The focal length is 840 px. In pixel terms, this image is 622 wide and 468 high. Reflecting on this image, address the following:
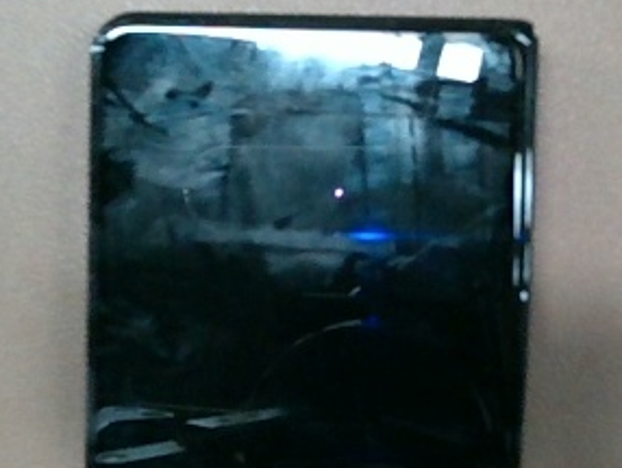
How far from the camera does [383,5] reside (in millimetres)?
138

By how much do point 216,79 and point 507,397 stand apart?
0.07 m

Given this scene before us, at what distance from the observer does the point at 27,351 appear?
0.487ft

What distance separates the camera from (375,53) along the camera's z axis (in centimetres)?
12.8

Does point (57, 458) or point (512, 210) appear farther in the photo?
point (57, 458)

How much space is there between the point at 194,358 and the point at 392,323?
0.03m

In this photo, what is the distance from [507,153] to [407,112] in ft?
0.05

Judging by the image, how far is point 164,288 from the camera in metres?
0.14

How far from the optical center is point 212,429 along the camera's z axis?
13.6 cm

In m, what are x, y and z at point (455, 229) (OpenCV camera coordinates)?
(0.022, -0.001, 0.129)

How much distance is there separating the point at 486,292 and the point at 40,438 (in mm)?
81

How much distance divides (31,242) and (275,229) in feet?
0.15

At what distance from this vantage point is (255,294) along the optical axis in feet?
0.44

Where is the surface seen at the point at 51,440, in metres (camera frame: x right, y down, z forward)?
(-0.045, 0.036, 0.149)

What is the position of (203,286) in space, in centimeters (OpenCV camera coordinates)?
(-1.7, 0.8, 13.4)

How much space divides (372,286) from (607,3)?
0.199 ft

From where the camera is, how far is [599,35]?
13.5 centimetres

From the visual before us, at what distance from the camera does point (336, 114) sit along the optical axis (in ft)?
0.42

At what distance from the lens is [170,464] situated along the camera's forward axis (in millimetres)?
137
